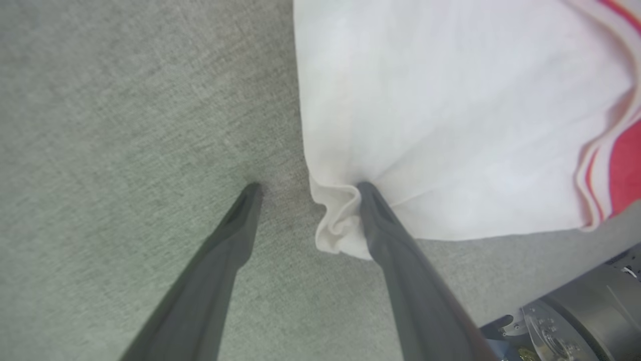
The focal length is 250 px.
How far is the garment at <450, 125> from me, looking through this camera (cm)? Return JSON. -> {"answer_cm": 9.3}
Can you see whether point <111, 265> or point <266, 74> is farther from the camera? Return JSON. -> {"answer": "point <111, 265>"}
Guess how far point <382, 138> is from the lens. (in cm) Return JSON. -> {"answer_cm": 9.3}
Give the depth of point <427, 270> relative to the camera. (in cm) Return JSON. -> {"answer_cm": 6.6}
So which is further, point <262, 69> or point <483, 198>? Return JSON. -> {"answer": "point <483, 198>"}
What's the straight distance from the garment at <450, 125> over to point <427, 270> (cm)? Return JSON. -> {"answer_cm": 5.7}
